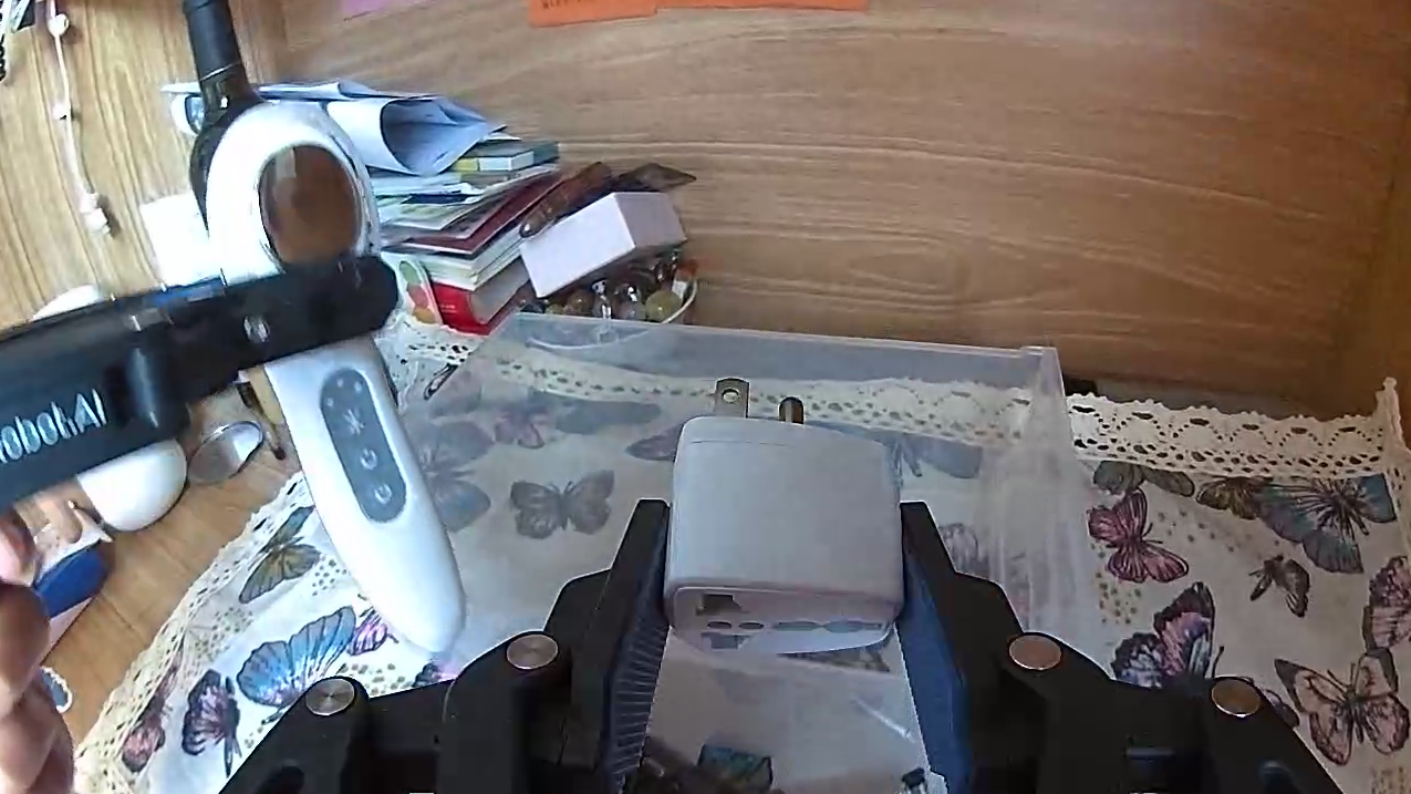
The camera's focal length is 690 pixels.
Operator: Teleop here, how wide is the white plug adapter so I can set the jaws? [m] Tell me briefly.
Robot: Around 0.03 m, I'd say.
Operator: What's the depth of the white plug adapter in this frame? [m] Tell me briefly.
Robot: Estimated at 0.09 m.
